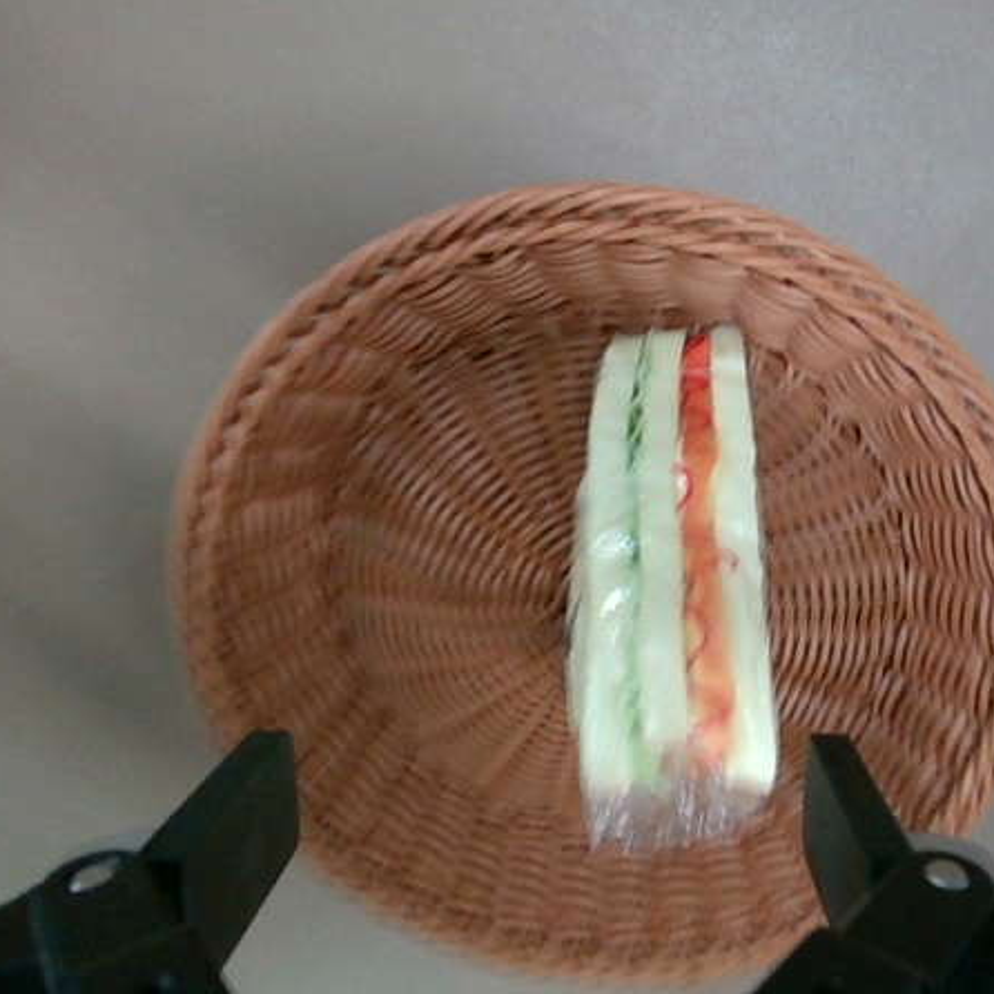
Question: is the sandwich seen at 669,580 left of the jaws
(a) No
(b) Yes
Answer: (a) No

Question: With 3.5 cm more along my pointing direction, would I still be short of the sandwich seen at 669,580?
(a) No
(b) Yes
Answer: (b) Yes

